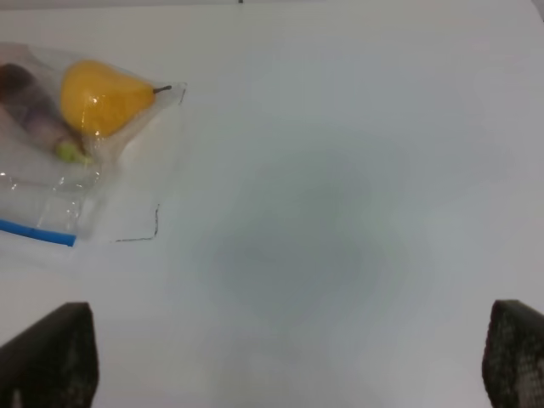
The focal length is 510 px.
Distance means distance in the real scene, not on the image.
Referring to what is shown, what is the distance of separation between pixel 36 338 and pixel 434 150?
0.464 metres

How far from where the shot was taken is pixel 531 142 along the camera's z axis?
0.500 meters

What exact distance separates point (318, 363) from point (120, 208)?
24.2cm

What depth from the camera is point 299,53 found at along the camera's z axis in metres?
0.626

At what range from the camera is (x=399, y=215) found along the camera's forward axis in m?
0.459

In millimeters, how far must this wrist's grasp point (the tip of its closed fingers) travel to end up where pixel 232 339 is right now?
288

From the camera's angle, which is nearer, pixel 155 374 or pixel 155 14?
pixel 155 374

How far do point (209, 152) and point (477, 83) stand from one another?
0.983 feet

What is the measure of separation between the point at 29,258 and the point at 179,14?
40.3 cm

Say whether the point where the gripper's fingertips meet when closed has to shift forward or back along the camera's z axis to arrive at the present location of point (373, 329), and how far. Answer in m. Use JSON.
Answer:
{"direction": "forward", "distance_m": 0.273}

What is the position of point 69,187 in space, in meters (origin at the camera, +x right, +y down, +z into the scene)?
(-0.200, -0.020, 0.515)

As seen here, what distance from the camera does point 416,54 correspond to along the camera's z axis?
0.603 metres

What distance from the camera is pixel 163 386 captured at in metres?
0.379

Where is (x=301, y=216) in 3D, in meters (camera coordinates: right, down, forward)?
(0.029, 0.008, 0.468)

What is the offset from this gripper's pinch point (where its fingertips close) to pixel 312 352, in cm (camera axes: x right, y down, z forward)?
(2.7, 7.8, 26.5)

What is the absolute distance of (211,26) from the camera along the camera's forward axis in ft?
2.230

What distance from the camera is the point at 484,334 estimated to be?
38.2 cm

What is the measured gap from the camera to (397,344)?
15.07 inches

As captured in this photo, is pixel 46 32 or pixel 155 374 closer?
pixel 155 374

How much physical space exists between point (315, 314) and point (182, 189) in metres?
0.187

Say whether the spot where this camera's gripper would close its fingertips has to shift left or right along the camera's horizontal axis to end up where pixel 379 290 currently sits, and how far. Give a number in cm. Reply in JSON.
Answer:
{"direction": "right", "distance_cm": 8.3}

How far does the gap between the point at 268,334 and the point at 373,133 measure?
0.800ft

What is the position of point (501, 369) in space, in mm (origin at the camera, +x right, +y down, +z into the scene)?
(50, 35, 112)

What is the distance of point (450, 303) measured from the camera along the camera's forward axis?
401 millimetres
